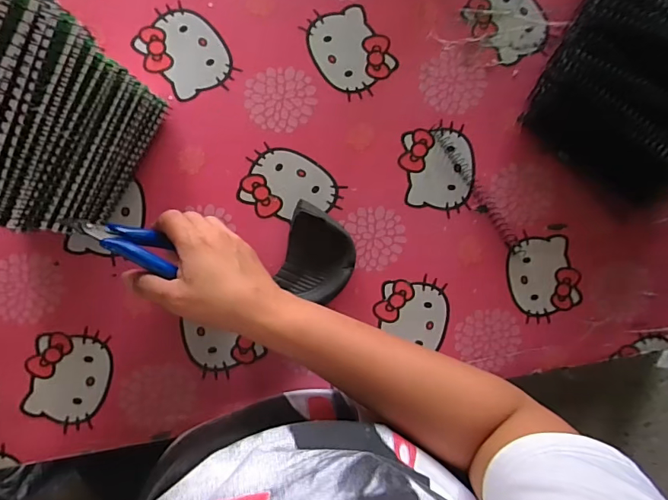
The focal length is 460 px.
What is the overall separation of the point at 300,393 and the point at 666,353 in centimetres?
37.6

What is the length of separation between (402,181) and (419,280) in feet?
0.320

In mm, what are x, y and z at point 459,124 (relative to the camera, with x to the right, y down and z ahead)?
(125, -125, 453)

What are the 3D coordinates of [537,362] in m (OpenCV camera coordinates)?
(0.203, 0.113, 0.457)

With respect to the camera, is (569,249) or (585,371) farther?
(585,371)

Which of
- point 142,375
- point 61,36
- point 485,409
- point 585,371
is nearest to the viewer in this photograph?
point 61,36

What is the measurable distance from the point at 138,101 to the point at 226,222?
126 millimetres

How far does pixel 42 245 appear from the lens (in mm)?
413

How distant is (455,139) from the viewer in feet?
1.470

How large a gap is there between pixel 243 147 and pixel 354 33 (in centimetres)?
15.6

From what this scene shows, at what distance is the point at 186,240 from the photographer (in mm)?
348

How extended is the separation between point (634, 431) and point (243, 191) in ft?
4.702

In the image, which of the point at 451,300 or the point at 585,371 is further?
the point at 585,371

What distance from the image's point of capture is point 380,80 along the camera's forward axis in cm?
44.7

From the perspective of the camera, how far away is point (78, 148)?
0.321 metres

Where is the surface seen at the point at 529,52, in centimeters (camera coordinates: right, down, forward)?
(19.6, -19.8, 45.9)

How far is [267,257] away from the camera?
17.10 inches

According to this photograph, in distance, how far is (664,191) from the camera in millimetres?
434

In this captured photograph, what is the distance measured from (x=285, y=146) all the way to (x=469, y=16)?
0.225 m

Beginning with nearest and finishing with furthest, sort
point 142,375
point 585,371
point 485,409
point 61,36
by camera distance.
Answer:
point 61,36 < point 485,409 < point 142,375 < point 585,371

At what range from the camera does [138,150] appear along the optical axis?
0.405 meters

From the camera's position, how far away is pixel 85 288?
0.418 metres
